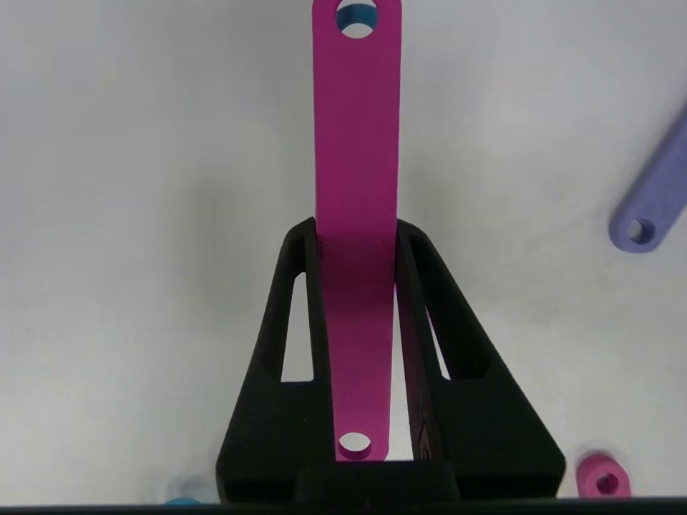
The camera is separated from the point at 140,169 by 17.9 cm.
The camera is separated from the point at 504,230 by 18.6 cm.
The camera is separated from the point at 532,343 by 18.9 cm.
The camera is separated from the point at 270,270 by 18.3 cm.
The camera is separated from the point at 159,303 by 18.2 cm.
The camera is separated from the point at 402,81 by 18.2 cm.
